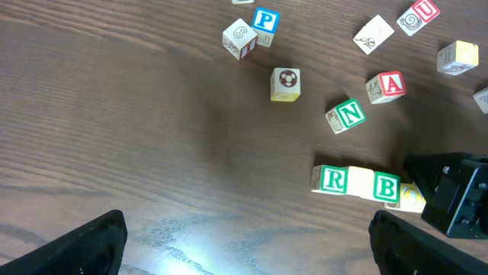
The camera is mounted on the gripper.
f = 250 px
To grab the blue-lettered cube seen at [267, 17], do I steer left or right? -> right
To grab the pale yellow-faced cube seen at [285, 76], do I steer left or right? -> right
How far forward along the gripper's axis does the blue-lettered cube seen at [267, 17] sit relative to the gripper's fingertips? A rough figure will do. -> approx. 0.26m
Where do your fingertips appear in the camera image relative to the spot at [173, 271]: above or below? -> above
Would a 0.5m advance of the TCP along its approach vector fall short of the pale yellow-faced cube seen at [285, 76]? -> no
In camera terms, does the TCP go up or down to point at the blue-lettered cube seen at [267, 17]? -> up
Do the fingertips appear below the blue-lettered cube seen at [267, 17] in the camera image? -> yes
